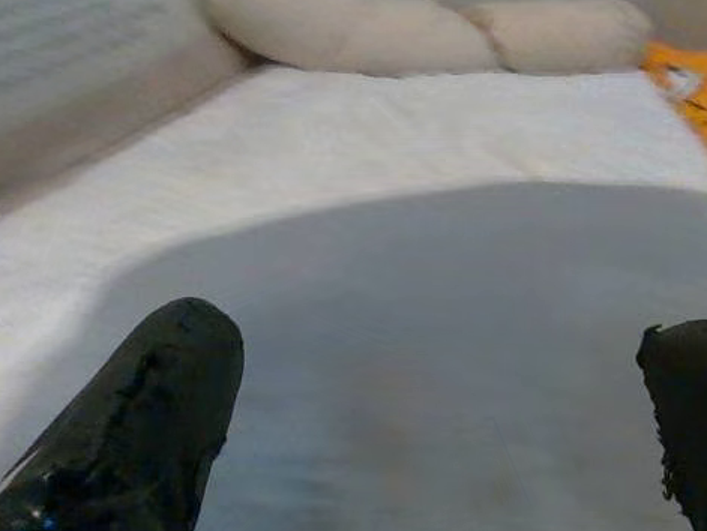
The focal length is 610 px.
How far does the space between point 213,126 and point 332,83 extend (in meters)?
0.231

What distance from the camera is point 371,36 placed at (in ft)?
3.330

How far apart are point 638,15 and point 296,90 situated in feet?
1.875

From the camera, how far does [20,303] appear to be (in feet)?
1.589

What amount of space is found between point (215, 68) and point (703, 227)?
2.881 feet

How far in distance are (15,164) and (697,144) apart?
0.745 metres

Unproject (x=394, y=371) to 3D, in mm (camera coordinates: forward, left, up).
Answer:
(180, -12, -31)

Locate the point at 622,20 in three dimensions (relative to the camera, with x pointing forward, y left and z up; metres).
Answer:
(0.963, -0.432, 0.393)

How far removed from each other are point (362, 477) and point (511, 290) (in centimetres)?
7.9

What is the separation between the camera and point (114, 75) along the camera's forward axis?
77.9 centimetres

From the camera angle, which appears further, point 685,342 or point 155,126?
point 155,126

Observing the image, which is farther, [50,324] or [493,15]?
[493,15]

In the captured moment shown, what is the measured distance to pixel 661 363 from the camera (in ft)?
0.307

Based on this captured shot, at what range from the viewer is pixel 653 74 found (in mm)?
914

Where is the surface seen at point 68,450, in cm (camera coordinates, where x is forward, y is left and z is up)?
(6.3, 2.9, -1.9)

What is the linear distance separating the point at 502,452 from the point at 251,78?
95.5 centimetres

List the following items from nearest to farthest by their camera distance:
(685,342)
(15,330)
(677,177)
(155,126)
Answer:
(685,342)
(15,330)
(677,177)
(155,126)

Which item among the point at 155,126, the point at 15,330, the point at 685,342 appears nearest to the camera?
the point at 685,342

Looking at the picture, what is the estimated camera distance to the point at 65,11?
2.372ft

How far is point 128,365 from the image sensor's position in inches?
3.00

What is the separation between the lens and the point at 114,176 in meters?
0.707

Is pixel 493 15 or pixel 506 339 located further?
pixel 493 15

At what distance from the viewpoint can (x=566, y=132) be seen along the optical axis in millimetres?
751
